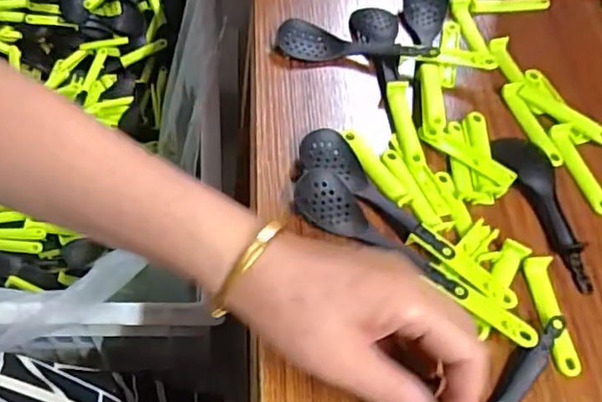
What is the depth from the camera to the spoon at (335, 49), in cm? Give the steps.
Edges: (283, 21), (432, 53)
Physical size across the line of sight ≈ 12.8 cm
Size in pixels = √((432 - 283)² + (53 - 21)²) = 152 px
Focal length ≈ 580 px
Distance from the camera = focal length × physical size / size in pixels = 580 × 12.8 / 152 = 48.8 cm
